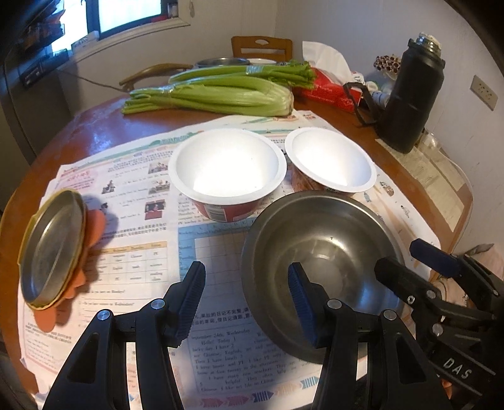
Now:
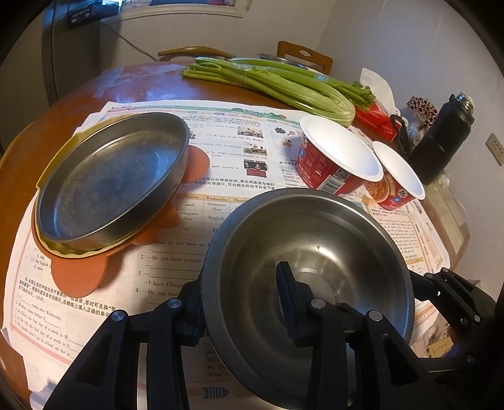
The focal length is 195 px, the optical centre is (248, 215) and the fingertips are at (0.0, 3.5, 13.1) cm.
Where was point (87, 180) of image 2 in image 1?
[44, 252]
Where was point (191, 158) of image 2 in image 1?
[91, 223]
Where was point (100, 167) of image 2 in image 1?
[49, 241]
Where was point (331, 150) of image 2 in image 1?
[233, 162]
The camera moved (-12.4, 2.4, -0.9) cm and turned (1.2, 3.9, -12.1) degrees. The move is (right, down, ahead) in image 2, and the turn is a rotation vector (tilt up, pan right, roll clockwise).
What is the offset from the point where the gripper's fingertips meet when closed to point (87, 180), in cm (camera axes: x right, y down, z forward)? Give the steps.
Match in image 1: (44, 252)
Lens distortion: too large to triangulate
Estimated depth: about 12.4 cm
Right of the camera: about -14.1 cm
Down from the camera: about -3.0 cm
Offset = (right, down, depth) - fingertips = (-14.1, -3.0, 12.4) - (0.0, 3.5, 13.1) = (-14.1, -6.5, -0.7) cm
Between the fingers? no
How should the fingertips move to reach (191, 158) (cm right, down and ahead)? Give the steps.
Match in image 1: (91, 223)
Lens distortion: too large to triangulate
Estimated depth: about 15.3 cm
Right of the camera: about -4.8 cm
Down from the camera: about -4.8 cm
Offset = (right, down, depth) - fingertips = (-4.8, -4.8, 15.3) - (0.0, 3.5, 13.1) = (-4.8, -8.3, 2.2) cm
Between the fingers? no
